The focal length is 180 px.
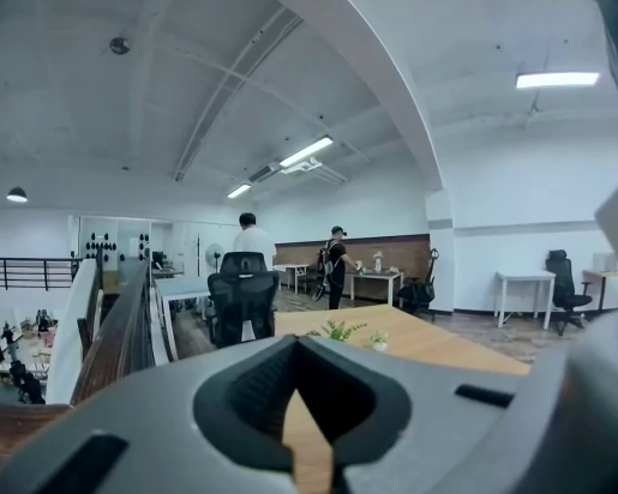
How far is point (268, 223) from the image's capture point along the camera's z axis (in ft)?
19.690

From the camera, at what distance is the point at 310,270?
15.944 feet

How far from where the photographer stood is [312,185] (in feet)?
15.673

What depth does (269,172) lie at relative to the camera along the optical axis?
133.93 inches

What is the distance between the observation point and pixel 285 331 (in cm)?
82.4

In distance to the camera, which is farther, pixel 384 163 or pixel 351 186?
pixel 351 186

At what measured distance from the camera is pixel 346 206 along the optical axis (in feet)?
13.611

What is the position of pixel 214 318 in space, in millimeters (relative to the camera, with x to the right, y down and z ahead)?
(-814, 623, 1391)

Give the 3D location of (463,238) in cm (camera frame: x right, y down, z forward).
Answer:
(265.8, -14.9, 259.7)

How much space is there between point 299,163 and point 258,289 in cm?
271.6

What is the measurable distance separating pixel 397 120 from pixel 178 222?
17.885 feet

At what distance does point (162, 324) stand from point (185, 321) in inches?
15.39

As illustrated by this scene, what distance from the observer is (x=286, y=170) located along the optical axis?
336.4cm

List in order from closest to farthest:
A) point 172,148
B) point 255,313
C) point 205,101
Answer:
point 255,313 → point 205,101 → point 172,148

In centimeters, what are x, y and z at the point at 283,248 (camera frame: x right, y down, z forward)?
(-79.5, 5.8, 566.3)

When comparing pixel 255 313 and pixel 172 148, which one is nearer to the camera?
pixel 255 313

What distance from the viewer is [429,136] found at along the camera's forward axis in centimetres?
133.9

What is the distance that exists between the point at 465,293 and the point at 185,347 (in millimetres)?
4272

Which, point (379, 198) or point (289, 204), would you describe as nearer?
point (379, 198)

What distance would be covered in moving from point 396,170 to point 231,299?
3.703 m

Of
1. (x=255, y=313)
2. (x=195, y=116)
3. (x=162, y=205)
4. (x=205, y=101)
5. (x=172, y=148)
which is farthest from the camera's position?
(x=162, y=205)

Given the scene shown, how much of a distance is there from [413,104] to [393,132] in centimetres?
232.5

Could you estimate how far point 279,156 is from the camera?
3929 mm
